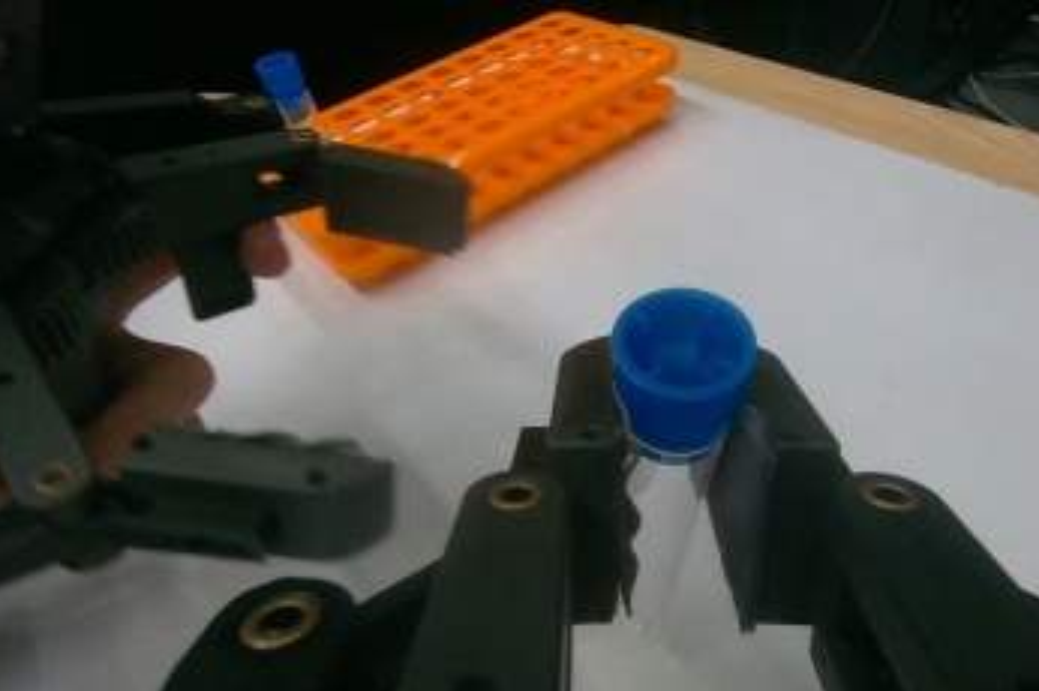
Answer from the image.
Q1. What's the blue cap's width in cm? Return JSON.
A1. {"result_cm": 1.7}

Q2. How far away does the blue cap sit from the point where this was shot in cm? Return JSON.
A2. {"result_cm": 9.2}

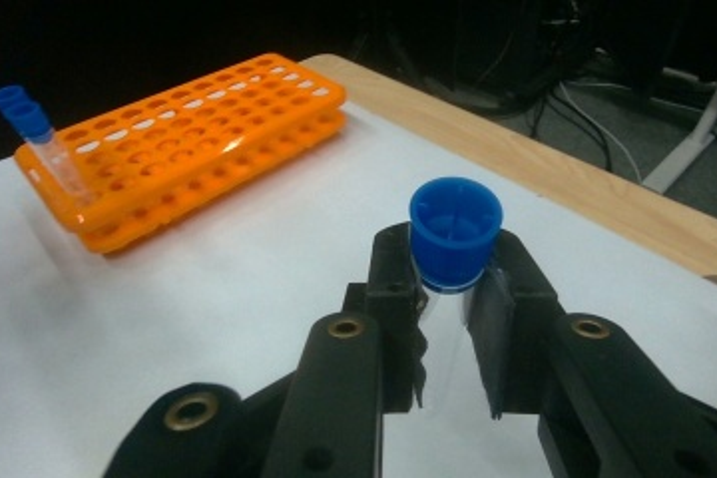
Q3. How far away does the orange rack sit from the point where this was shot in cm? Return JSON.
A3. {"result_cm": 33.8}

